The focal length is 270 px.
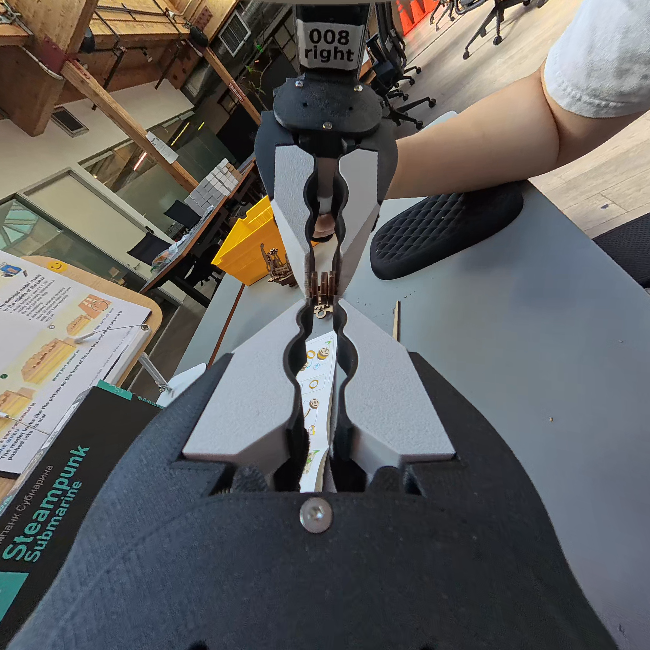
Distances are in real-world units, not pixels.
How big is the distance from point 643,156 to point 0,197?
5778mm

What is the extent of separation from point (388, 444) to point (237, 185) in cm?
378.0

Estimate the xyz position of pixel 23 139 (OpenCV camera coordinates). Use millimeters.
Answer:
(-4208, -2585, 3811)

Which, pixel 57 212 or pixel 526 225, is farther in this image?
pixel 57 212

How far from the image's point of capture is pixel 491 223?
292mm

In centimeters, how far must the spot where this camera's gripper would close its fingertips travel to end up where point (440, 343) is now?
15.9

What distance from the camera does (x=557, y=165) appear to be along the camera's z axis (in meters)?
0.304

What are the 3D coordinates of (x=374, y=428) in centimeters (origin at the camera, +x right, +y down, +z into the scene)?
(1.3, 2.6, 7.0)

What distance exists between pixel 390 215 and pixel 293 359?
43.2 centimetres

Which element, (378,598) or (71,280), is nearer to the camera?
(378,598)

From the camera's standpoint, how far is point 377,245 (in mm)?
400

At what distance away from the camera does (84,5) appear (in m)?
2.975

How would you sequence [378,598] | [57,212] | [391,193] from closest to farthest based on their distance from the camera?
[378,598], [391,193], [57,212]

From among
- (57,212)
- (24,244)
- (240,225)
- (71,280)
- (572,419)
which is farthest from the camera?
(57,212)

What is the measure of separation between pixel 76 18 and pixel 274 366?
5324 millimetres

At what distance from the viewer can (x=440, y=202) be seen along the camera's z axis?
367mm

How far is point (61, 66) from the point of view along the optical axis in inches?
132.44

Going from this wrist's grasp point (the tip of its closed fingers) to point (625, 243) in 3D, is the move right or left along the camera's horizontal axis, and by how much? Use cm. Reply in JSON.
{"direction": "right", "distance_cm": 35.3}

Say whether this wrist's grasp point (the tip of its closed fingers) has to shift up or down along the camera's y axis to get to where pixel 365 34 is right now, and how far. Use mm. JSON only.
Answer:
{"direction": "up", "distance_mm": 159}

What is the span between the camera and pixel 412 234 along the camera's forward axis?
0.360 metres

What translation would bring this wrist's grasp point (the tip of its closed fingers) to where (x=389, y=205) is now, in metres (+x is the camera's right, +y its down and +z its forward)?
(0.116, -0.198, 0.332)

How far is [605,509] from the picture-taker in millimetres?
143

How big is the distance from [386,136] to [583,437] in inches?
8.87

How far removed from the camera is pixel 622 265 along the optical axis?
0.310m

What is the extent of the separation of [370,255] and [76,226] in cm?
533.6

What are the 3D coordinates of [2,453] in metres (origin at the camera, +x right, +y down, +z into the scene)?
(-0.386, 0.154, 0.326)

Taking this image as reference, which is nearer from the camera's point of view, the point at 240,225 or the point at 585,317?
the point at 585,317
